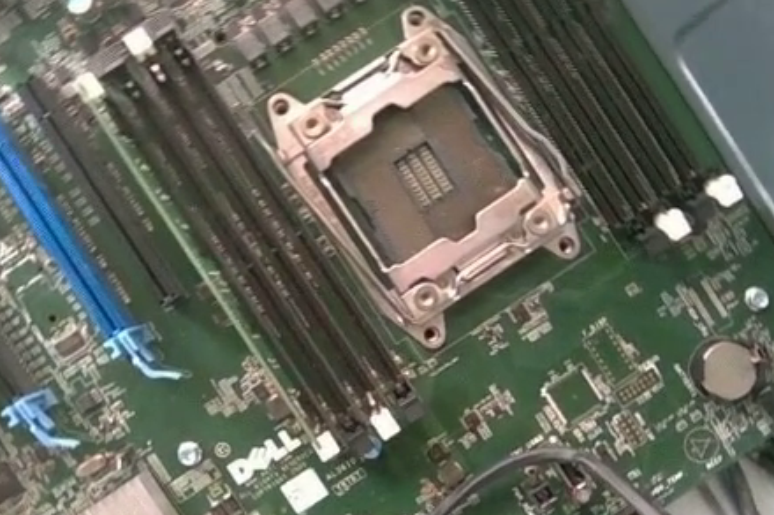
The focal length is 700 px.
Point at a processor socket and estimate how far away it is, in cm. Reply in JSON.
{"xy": [435, 188], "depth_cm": 23.9}
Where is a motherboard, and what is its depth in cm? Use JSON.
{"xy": [291, 201], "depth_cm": 23.9}
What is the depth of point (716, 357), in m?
0.237
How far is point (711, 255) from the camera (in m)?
0.242
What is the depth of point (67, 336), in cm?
23.9
